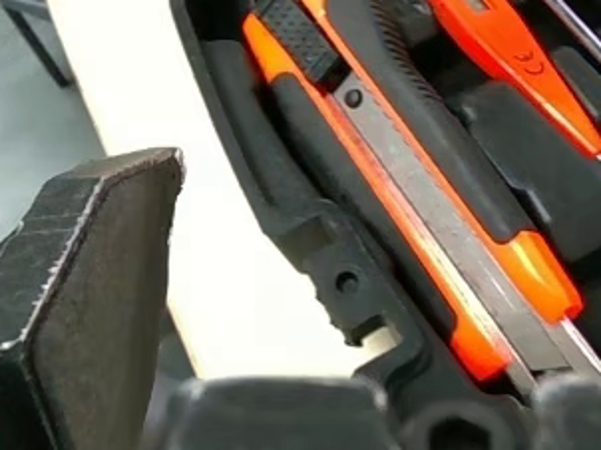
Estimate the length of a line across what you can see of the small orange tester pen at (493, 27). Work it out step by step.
Physical size ≈ 1.9 cm
Opposite edges: (465, 52), (515, 9)
Size in pixels = √((515 − 465)² + (52 − 9)²) = 66 px
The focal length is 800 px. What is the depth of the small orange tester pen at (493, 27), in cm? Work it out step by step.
Depth = focal length × physical size ÷ size in pixels = 800 × 1.9 ÷ 66 = 23.0 cm
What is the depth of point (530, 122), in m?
0.20
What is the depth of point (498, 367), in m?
0.16
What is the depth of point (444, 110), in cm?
19.8
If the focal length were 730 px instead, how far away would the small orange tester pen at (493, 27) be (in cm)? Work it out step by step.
Depth = focal length × physical size ÷ size in pixels = 730 × 1.9 ÷ 66 = 21.0 cm
